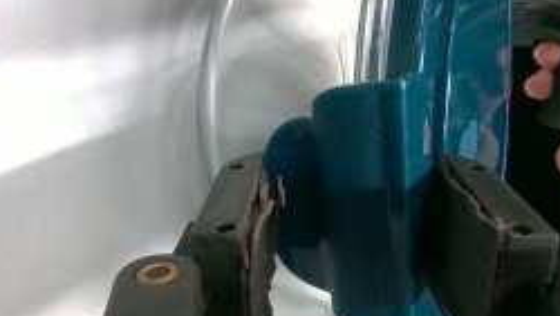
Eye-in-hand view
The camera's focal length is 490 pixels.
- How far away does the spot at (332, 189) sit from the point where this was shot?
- Approximately 9.4 centimetres
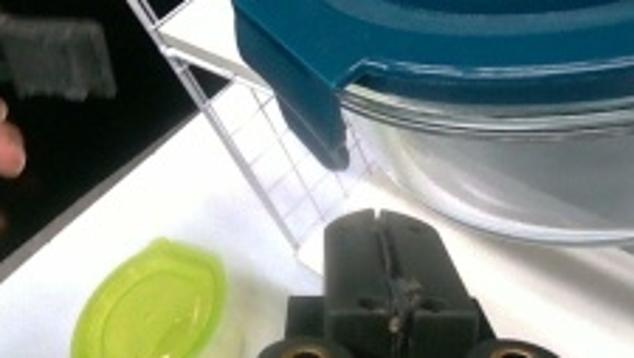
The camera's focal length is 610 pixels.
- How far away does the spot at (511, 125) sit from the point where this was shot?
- Approximately 10.5 centimetres
